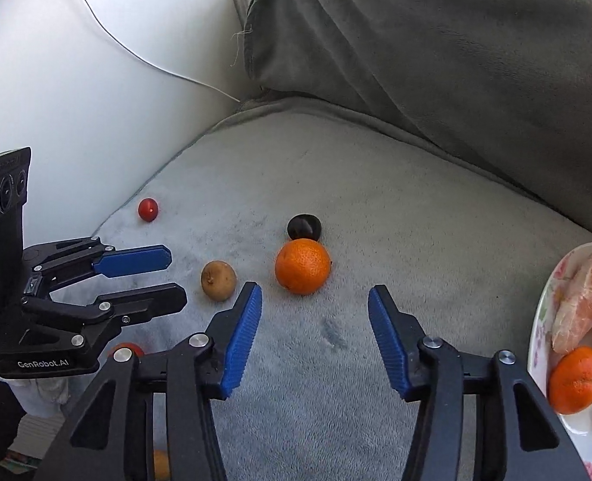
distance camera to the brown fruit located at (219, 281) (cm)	17
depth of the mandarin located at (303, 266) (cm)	16
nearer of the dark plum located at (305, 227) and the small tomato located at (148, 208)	dark plum
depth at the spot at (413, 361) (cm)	7
